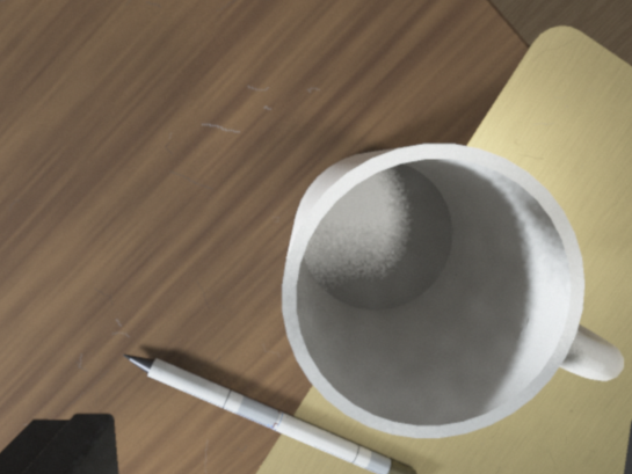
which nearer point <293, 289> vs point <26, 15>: Point <293, 289>
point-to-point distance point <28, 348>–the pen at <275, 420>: 0.107 metres
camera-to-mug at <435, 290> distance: 0.215 metres
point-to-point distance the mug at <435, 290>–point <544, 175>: 0.063 metres
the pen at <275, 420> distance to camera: 0.226 metres
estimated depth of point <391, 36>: 0.214 metres
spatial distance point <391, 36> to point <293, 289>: 0.133 metres
